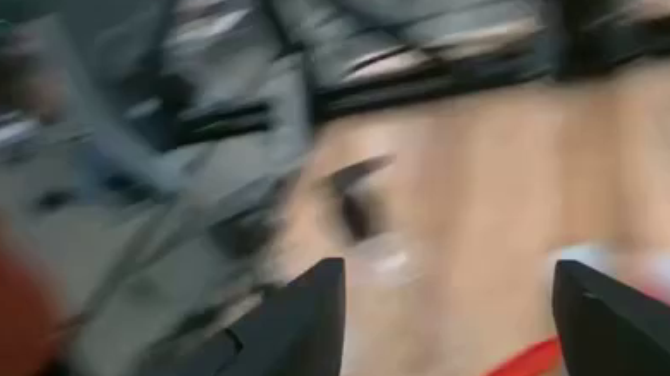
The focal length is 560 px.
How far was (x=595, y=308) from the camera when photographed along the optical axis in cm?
8.3

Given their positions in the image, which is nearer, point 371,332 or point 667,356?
point 667,356

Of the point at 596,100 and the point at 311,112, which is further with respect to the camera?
the point at 311,112

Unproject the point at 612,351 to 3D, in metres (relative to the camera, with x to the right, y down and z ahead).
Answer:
(0.041, 0.024, 0.078)

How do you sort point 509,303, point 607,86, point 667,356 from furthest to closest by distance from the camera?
point 607,86 → point 509,303 → point 667,356

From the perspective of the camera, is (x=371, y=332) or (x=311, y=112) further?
(x=311, y=112)

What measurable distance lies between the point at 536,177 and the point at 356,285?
0.637ft

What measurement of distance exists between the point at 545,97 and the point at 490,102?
0.202 ft

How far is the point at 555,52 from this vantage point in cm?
59.3

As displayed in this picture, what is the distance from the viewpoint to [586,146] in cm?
50.5

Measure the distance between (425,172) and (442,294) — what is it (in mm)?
158

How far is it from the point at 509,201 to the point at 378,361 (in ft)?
0.61

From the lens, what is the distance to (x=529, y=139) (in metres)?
0.54

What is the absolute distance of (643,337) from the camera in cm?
6.9

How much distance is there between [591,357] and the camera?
84mm

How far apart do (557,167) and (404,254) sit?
0.17 metres

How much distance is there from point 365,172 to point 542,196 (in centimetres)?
19.7

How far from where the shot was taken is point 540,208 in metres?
0.47

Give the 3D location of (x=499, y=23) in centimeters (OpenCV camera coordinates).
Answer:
(19.3, -19.4, 63.3)

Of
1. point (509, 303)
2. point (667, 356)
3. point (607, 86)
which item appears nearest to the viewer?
point (667, 356)

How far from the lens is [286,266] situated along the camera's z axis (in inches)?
21.59

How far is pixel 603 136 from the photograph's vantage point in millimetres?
505

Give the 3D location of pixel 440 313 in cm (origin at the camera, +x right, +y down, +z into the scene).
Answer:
(8.5, 10.0, 43.8)
